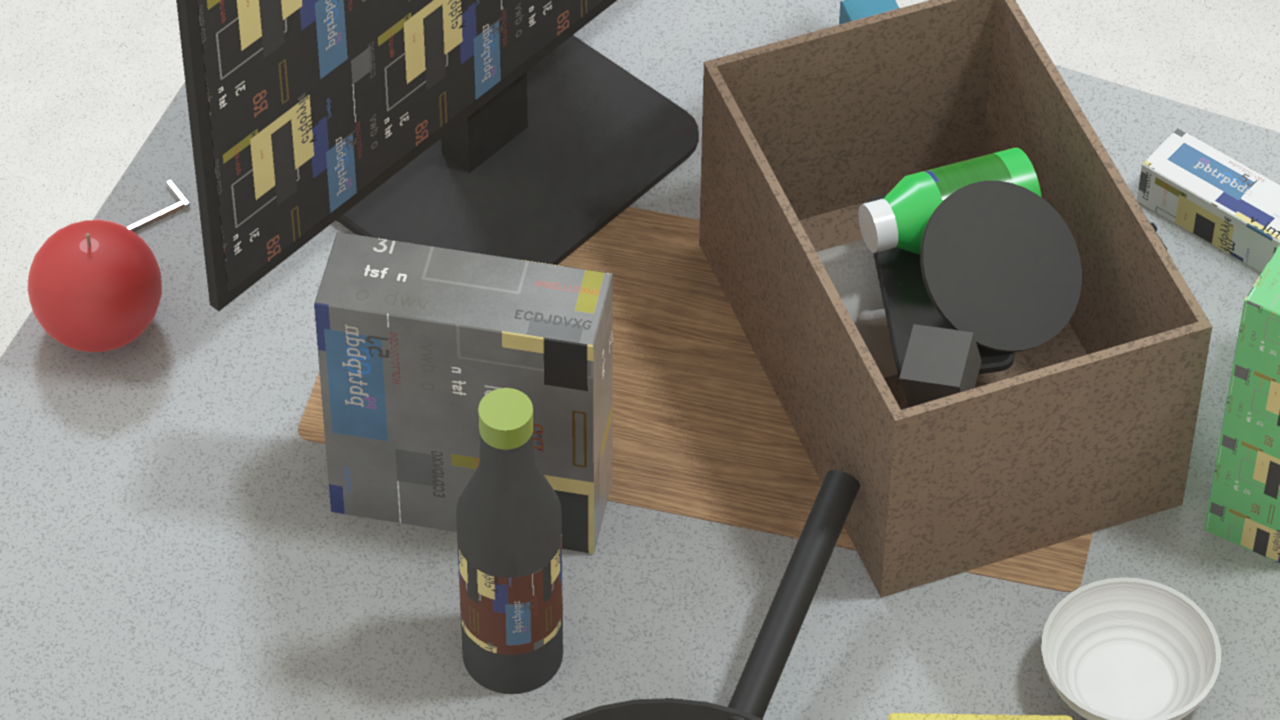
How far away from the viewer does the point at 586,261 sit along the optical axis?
2.75 m

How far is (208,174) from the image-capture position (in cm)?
253.2

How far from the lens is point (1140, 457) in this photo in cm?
257.6

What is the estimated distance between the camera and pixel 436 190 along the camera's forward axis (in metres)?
2.78

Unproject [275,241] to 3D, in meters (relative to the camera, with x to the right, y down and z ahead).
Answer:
(-0.222, -0.072, 2.630)

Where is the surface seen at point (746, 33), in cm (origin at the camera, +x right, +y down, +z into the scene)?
(7.1, -21.9, 288.5)

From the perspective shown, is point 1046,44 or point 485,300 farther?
point 1046,44

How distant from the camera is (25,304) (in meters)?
3.76

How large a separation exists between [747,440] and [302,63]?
36.8 cm

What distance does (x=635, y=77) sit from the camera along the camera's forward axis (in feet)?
9.33

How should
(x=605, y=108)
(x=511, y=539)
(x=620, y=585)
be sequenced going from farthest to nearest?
(x=605, y=108), (x=620, y=585), (x=511, y=539)

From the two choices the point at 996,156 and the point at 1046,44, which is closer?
the point at 996,156

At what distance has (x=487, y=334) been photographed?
2464 millimetres

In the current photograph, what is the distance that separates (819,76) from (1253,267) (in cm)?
31.4

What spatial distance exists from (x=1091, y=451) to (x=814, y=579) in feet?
0.60

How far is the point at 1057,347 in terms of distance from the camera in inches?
106.60

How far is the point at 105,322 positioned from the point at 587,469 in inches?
13.06
